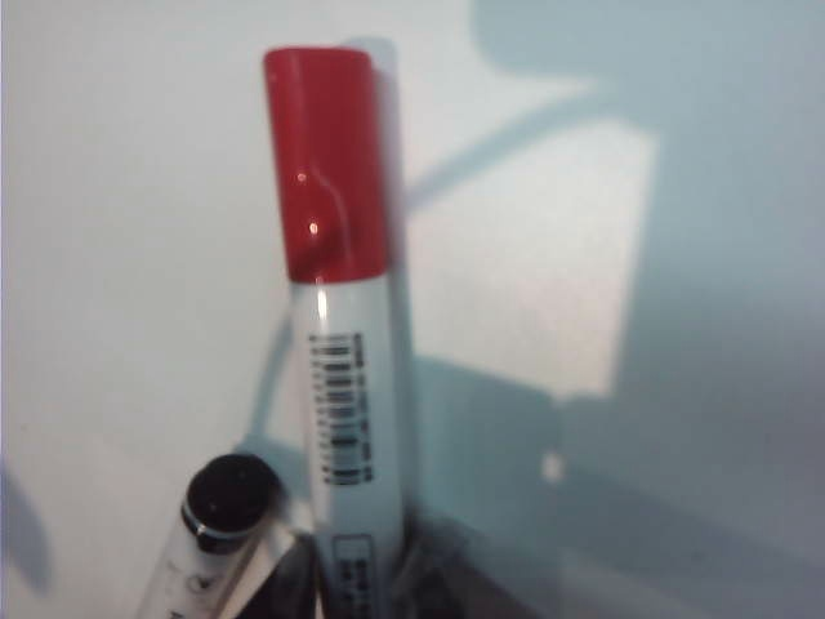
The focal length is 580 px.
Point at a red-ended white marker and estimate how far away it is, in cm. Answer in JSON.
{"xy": [322, 89], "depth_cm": 6.9}
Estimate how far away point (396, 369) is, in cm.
9.5
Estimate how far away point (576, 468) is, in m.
0.086
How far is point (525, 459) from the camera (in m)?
0.089
